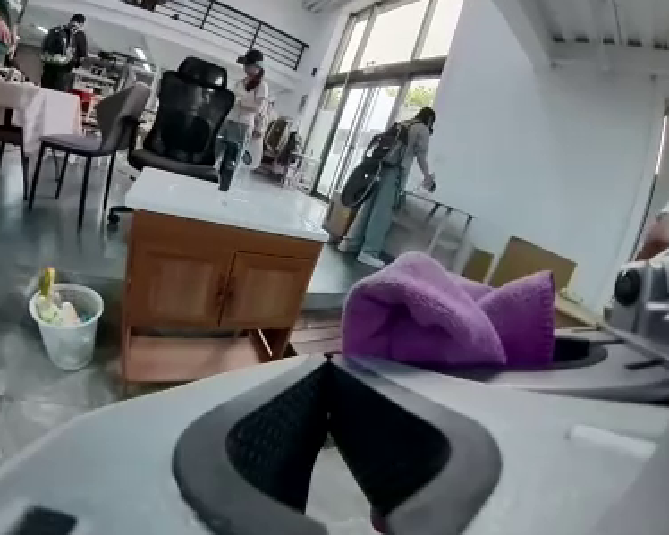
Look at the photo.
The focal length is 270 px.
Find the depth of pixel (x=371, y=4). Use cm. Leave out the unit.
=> 390.0
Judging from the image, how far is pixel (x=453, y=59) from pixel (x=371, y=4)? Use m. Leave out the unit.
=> 3.247
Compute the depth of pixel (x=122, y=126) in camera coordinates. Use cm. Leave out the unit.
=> 105.2
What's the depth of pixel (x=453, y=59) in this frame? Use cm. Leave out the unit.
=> 247.8
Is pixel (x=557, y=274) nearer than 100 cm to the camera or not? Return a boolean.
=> false
